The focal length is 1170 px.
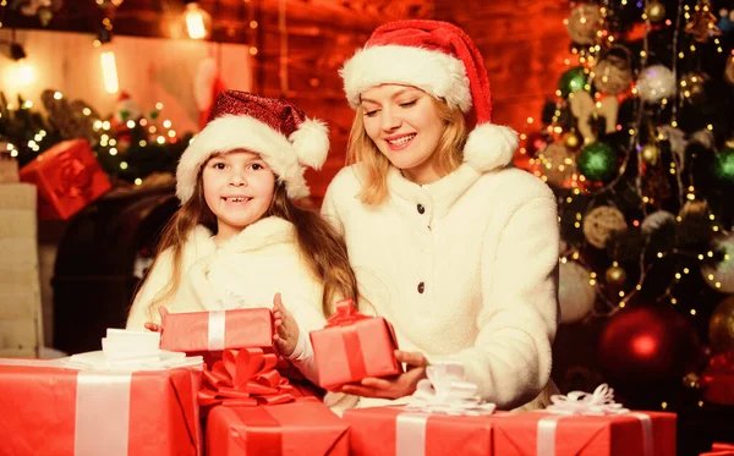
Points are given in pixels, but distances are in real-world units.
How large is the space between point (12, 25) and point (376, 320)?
14.6 ft

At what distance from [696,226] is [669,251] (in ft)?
0.53

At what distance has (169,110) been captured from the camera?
6.53 m

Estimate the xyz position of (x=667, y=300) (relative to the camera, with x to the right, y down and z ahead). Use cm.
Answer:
(137, 33, 534)

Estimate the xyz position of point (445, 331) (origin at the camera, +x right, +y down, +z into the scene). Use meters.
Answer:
(0.19, 0.25, 2.81)

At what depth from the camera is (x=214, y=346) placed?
2.35 metres

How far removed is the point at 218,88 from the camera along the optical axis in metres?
6.58

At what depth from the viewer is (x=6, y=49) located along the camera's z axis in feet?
19.3

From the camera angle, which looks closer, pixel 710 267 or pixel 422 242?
pixel 422 242

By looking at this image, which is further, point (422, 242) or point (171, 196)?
point (171, 196)

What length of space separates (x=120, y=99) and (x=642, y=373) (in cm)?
298

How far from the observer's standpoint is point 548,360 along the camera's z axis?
8.60ft

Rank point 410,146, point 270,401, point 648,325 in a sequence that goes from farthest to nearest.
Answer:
point 648,325, point 410,146, point 270,401

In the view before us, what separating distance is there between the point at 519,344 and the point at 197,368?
0.73m

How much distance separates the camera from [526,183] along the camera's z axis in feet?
9.42

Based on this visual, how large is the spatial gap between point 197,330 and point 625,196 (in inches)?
129

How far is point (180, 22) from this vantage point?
664 cm

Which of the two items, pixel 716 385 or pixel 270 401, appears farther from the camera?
pixel 716 385

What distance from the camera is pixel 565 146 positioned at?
5.43 meters

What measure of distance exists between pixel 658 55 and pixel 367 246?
2.81 metres

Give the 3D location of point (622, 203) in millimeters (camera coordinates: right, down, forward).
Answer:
(1153, -111, 5281)

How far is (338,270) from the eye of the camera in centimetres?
287

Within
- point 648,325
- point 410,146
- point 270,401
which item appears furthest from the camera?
point 648,325
